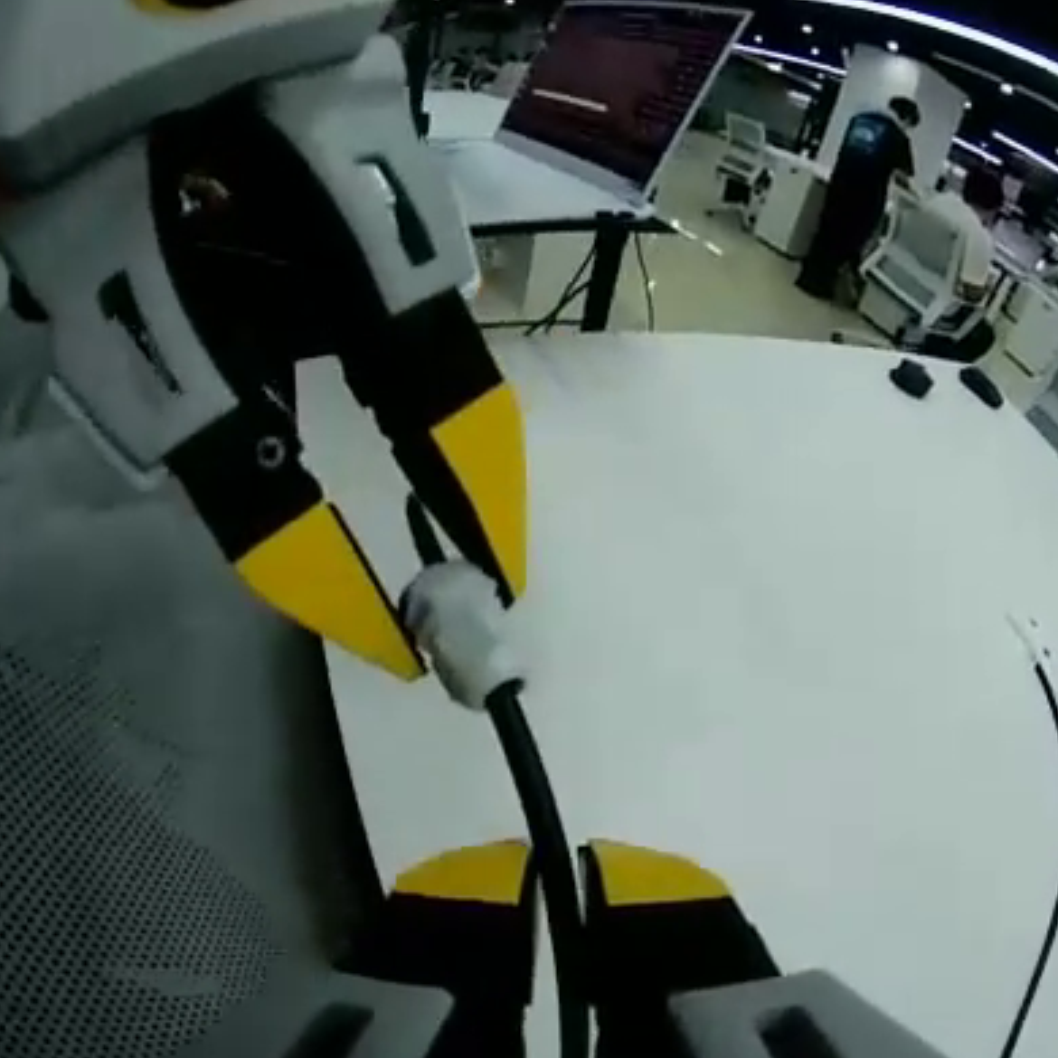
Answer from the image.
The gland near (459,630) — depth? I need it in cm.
about 11.0 centimeters
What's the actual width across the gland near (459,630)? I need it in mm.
about 19 millimeters
